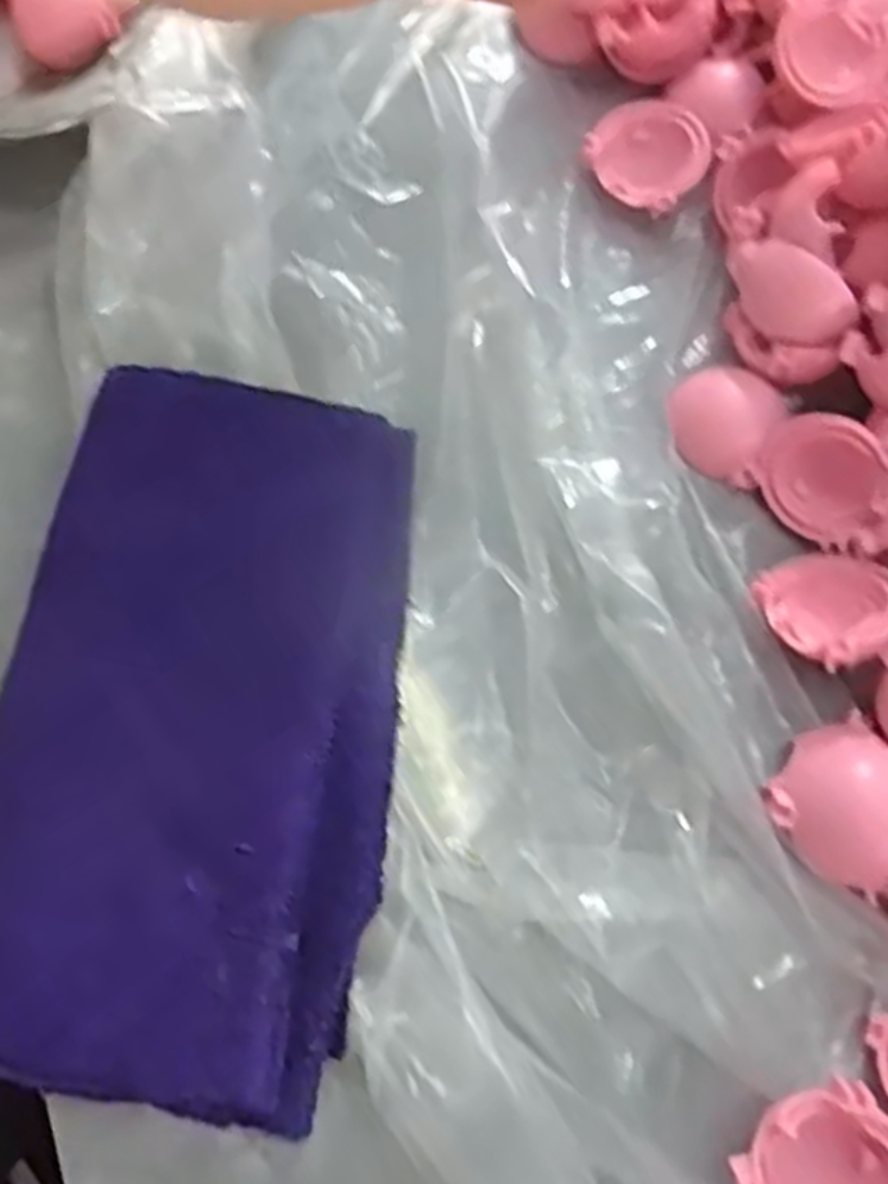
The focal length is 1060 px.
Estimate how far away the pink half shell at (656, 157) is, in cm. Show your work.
Endpoints: (605, 193), (691, 112)
Real span ≈ 3.3 cm
Apparent span = √((691 − 605)² + (193 − 112)²) = 118 px
Depth = focal length × real span / apparent span = 1060 × 3.3 / 118 = 29.6 cm
